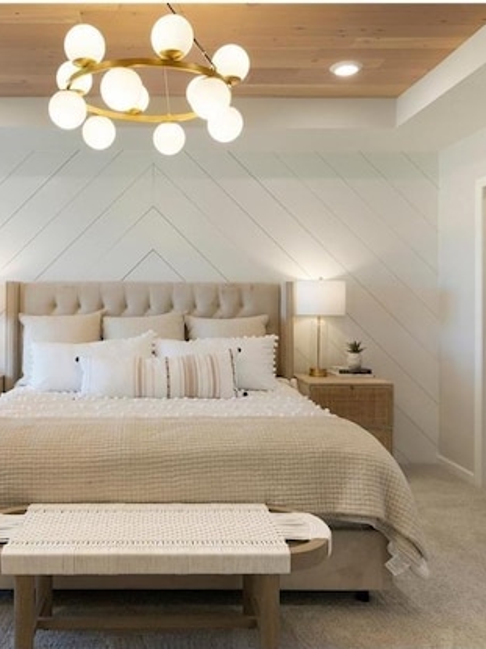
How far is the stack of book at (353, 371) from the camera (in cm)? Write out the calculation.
Edges: (332, 371), (372, 372)
Real size ~ 28.9 cm
Size in pixels = sqrt((372 - 332)**2 + (372 - 371)**2) = 40 px
Focal length ~ 590 px
Depth = focal length * real size / size in pixels = 590 * 28.9 / 40 = 426.3 cm
